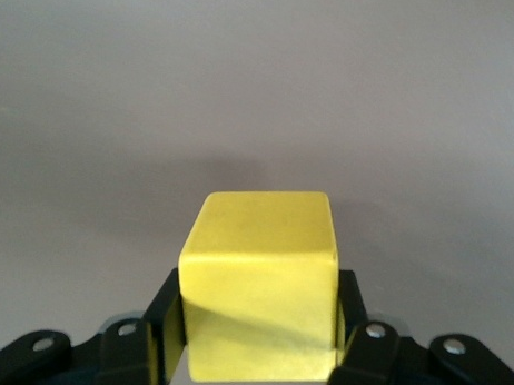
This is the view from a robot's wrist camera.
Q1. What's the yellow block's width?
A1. 4.7 centimeters

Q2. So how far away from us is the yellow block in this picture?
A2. 12.9 centimeters

